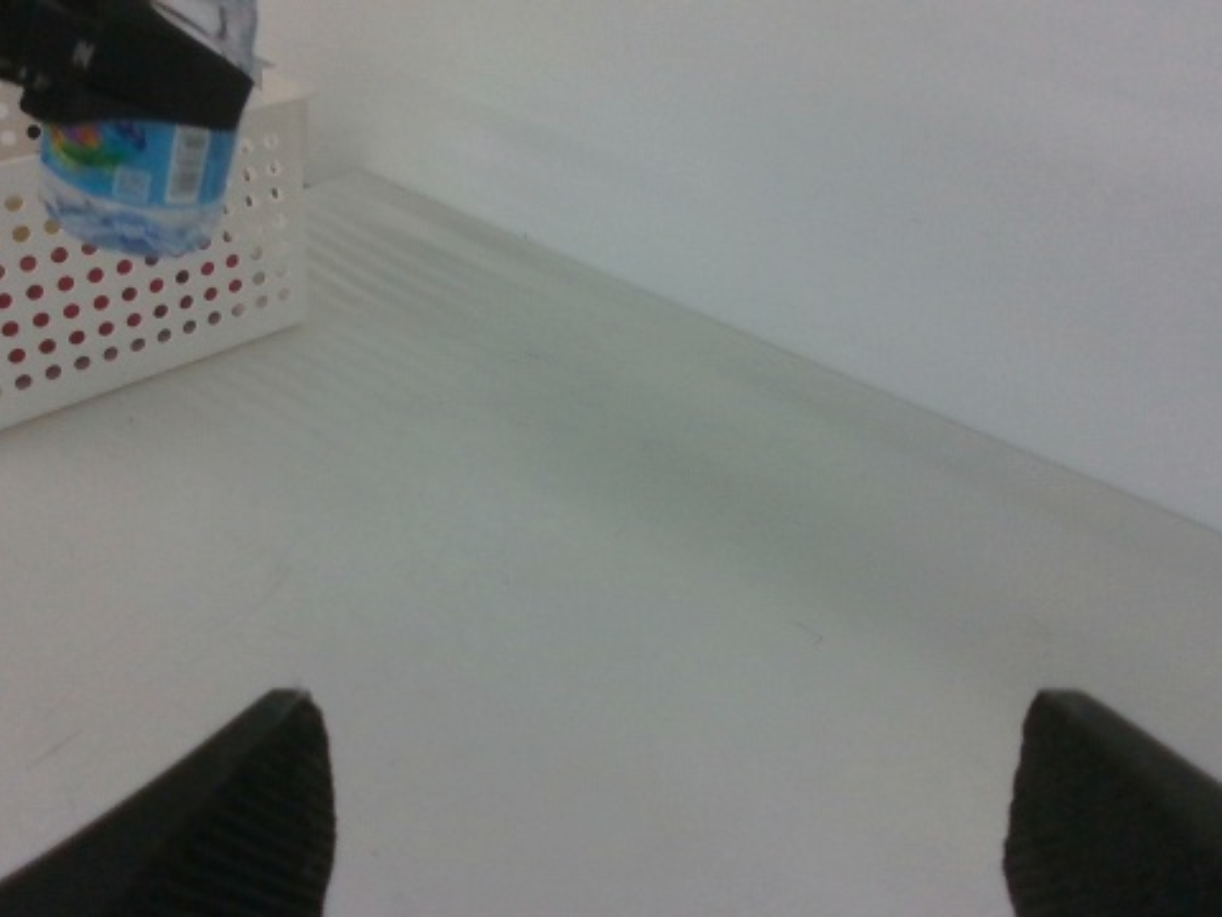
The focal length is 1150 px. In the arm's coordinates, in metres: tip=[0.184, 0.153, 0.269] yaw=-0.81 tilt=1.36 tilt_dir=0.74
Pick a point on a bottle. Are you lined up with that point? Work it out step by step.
Bottle: at (136, 174)
Spot straight below the gripper: below the image
Offset right in the image ≈ -0.171 m
Offset up in the image ≈ 0.308 m
Image right, in the arm's axes = (cos(yaw), sin(yaw)) = (cos(-0.81), sin(-0.81)) = (0.689, -0.724)
Image up, in the arm's axes = (-sin(yaw), cos(yaw)) = (0.724, 0.689)
Move = offset right * image right + offset up * image up = -0.171 * (0.689, -0.724) + 0.308 * (0.724, 0.689) = (0.105, 0.336) m
Target = tip + move = (0.184, 0.153) + (0.105, 0.336) = (0.289, 0.489) m
Distance to move = sqrt(0.105^2 + 0.336^2) = 0.352 m
Lined up (within 0.02 m)? 0.352 >= 0.02, so no
